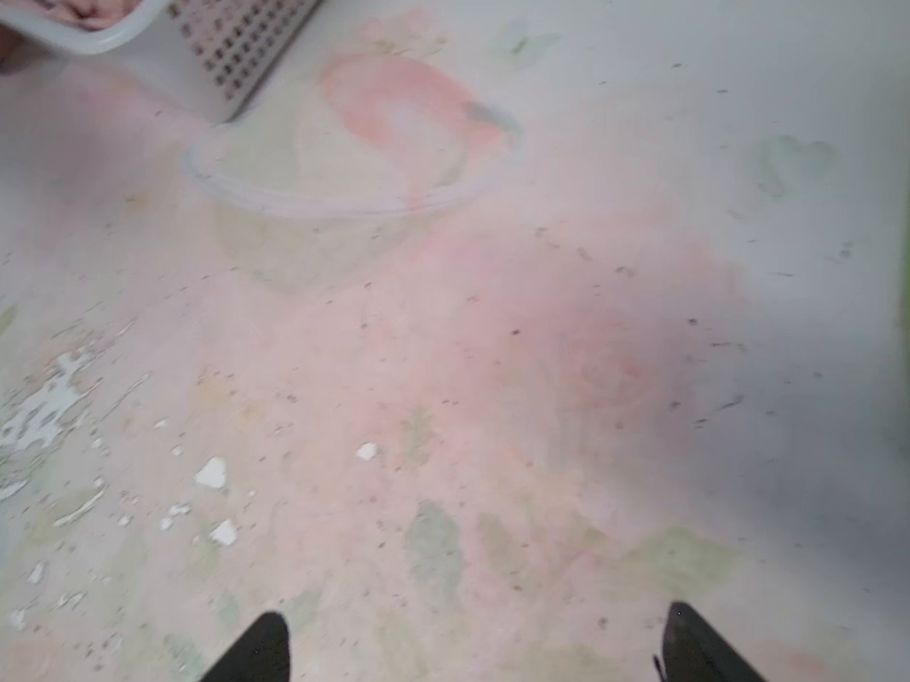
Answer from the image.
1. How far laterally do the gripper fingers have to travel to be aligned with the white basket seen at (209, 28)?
168 mm to the left or so.
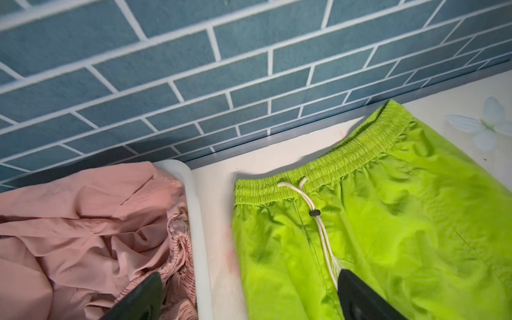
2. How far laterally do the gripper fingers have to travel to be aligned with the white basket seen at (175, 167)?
100 mm to the left or so.
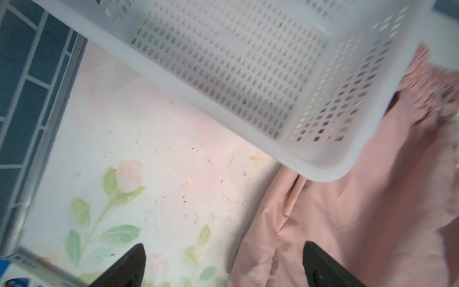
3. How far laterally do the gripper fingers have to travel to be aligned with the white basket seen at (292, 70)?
116 mm to the right or so.
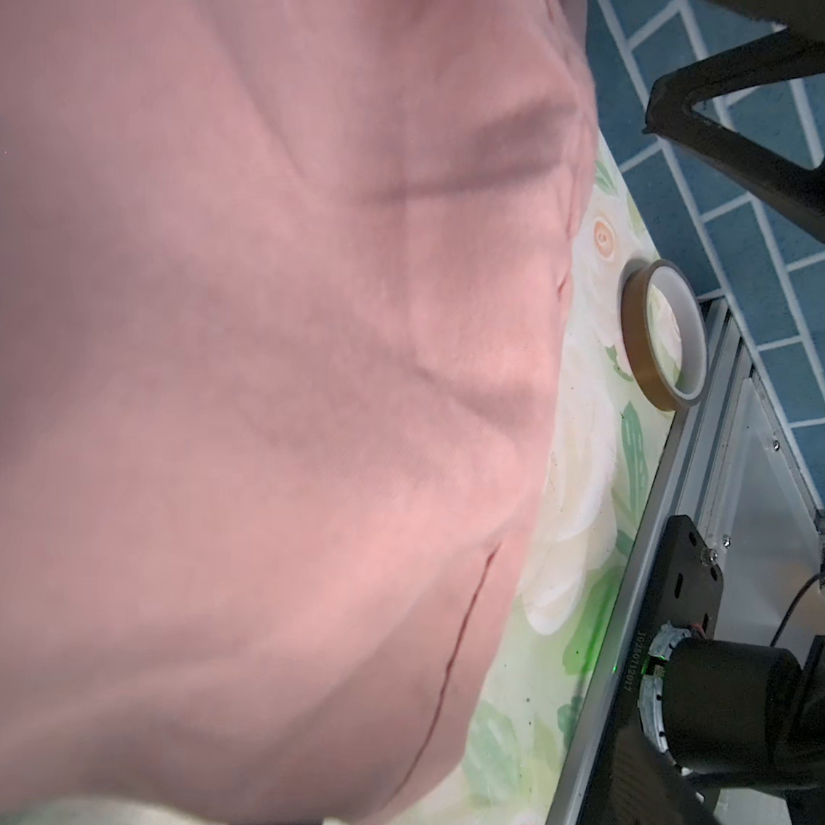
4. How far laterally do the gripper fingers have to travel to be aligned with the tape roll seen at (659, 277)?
135 mm to the right or so.
